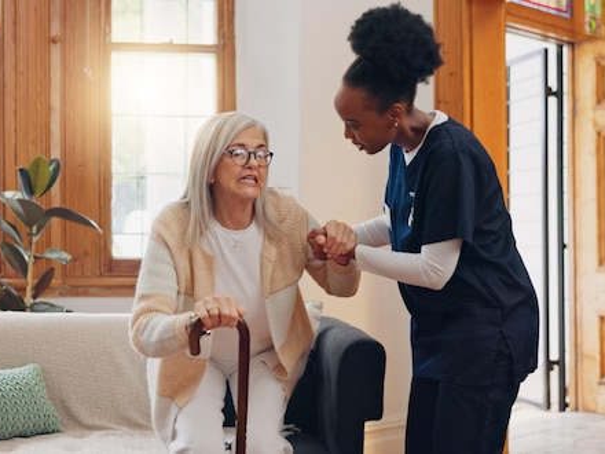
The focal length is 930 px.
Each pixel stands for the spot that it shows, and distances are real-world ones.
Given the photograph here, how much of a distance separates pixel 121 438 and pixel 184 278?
2.23 ft

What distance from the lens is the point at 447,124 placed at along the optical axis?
2163 mm

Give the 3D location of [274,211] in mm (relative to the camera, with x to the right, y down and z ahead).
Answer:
(-78, -44, 2574)

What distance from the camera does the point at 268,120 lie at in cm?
416

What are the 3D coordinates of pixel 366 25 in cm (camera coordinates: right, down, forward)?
(15, -46, 213)

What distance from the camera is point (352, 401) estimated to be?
101 inches

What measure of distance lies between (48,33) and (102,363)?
2.02m

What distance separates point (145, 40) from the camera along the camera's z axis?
4502mm

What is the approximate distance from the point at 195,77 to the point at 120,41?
1.31 feet

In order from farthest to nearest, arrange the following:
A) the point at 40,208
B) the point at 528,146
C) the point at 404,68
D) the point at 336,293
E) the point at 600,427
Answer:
the point at 528,146
the point at 600,427
the point at 40,208
the point at 336,293
the point at 404,68

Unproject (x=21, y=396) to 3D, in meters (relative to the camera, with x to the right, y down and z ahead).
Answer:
(-0.83, 0.50, 2.74)

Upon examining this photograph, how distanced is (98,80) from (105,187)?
1.68 ft

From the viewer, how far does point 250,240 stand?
8.24 feet

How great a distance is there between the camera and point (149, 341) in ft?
7.24

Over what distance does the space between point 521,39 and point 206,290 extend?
4491 millimetres

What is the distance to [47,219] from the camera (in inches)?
159

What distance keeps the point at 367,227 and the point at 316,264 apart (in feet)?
0.58

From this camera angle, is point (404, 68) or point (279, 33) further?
point (279, 33)

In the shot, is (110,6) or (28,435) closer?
(28,435)

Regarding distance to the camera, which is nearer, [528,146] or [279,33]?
[279,33]

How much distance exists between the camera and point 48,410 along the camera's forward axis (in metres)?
2.80

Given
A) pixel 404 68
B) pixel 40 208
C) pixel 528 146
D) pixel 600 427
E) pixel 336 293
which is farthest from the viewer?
pixel 528 146

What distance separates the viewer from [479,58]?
13.3 feet
